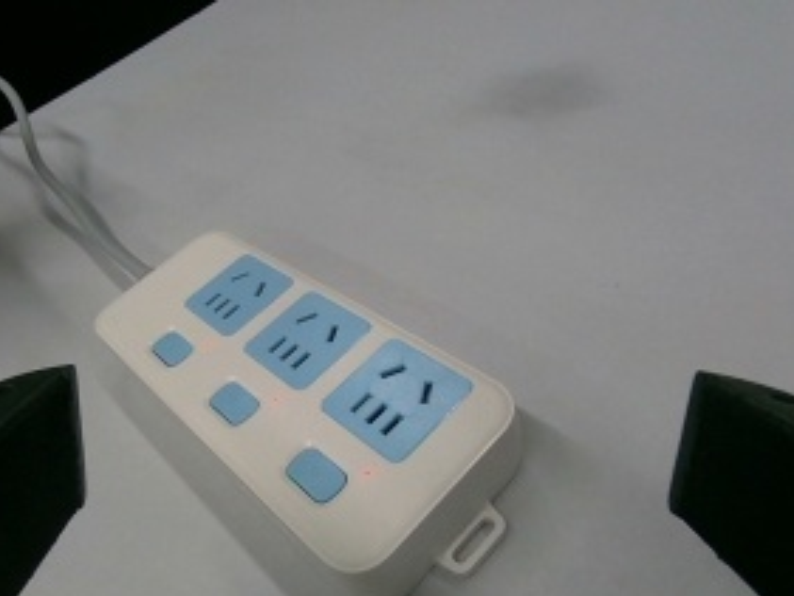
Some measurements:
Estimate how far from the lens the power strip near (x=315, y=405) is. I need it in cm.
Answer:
roughly 18.9cm
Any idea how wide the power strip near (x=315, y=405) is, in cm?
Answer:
roughly 8.7cm
